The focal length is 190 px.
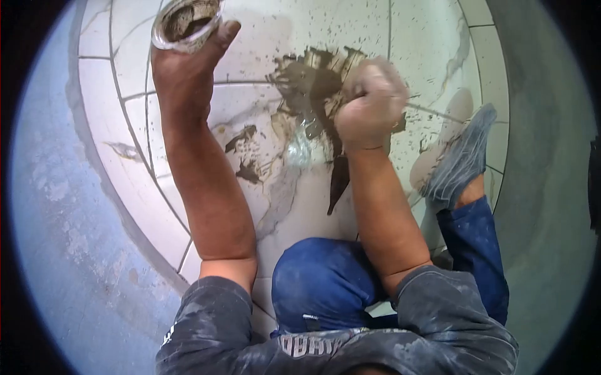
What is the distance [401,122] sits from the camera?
1.031 ft

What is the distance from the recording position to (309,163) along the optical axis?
0.313 m

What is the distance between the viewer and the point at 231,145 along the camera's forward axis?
0.901ft

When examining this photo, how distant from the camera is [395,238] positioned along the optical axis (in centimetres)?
23.8

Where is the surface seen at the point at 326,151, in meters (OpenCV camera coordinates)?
(0.030, -0.056, 0.310)

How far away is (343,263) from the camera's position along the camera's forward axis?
0.288m

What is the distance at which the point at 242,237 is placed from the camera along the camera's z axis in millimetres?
261

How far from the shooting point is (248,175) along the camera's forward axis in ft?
0.987

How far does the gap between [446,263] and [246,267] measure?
631 mm

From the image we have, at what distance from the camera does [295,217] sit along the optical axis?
0.352 m

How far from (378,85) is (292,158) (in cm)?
18.8

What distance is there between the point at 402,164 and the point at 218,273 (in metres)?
0.371

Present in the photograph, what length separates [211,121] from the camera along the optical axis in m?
0.252

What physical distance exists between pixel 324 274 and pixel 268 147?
8.14 inches

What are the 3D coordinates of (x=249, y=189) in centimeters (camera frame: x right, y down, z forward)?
(-9.7, 0.7, 31.2)

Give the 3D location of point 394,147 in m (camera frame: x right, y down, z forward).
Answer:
(0.163, -0.073, 0.334)

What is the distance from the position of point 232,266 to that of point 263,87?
26.5cm
